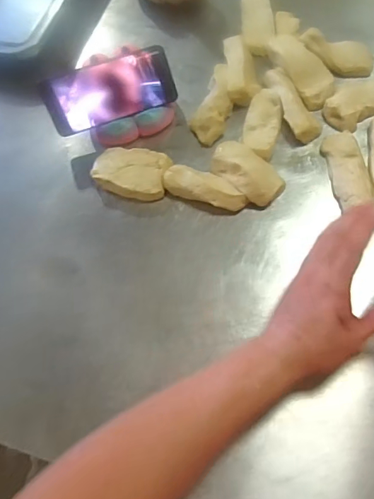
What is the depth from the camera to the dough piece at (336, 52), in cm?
68.3
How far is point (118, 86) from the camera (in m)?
0.60
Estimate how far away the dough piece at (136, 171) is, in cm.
59.6
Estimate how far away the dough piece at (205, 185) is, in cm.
57.7
